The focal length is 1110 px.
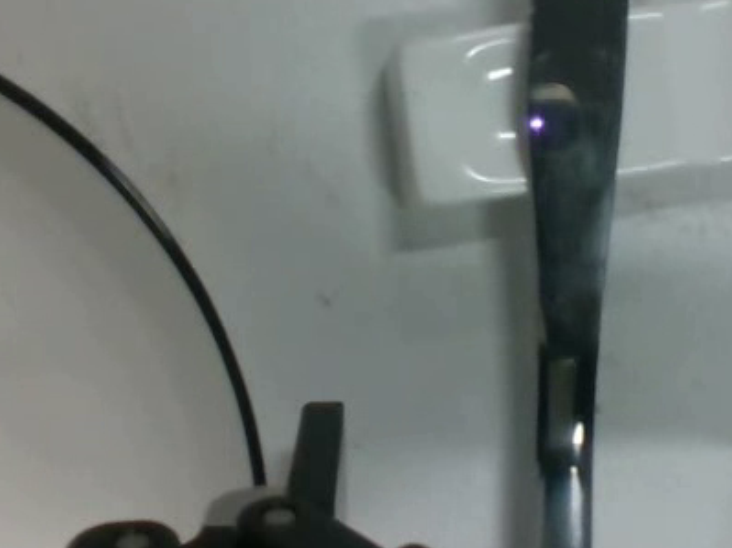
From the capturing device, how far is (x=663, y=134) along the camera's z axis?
190mm

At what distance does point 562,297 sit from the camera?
0.19 metres

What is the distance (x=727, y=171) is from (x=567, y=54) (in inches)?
1.69

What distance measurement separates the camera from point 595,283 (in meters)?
0.19

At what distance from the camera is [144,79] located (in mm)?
204

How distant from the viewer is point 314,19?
204 mm

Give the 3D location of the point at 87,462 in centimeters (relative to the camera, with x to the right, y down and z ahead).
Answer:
(-5.0, 3.4, 20.3)

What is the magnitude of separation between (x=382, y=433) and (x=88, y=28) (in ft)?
0.30

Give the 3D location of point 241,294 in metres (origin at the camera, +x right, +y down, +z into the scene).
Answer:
(-0.023, 0.004, 0.205)

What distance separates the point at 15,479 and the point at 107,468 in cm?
1.6

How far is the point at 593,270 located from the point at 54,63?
104 millimetres

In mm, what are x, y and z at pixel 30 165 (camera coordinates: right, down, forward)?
(-60, -20, 201)

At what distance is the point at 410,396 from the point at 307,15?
0.07 meters

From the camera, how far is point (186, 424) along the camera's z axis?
20.3cm

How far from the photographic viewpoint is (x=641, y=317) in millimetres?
206

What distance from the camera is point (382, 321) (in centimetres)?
20.5

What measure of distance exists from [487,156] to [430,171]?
0.40 inches

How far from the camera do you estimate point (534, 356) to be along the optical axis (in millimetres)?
206
